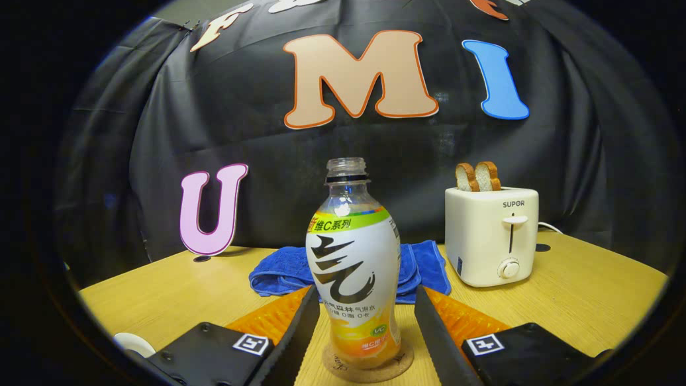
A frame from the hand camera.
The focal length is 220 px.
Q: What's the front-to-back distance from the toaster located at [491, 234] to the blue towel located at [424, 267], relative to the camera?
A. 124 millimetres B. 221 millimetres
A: A.
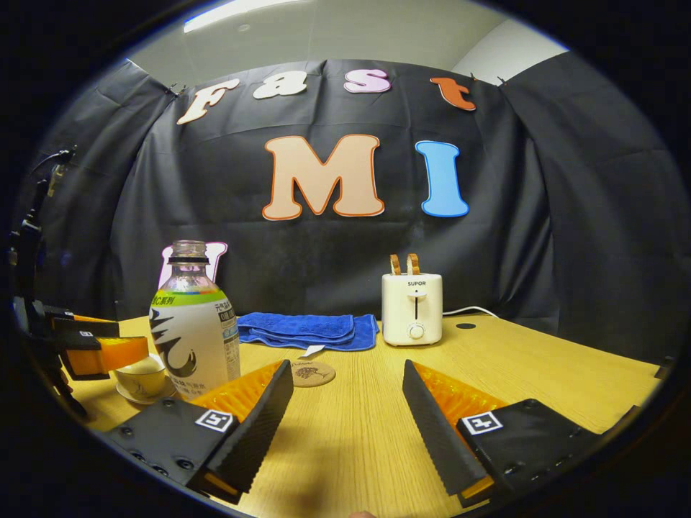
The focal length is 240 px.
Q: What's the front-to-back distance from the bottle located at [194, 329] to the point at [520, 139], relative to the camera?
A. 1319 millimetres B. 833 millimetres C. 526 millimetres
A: C.
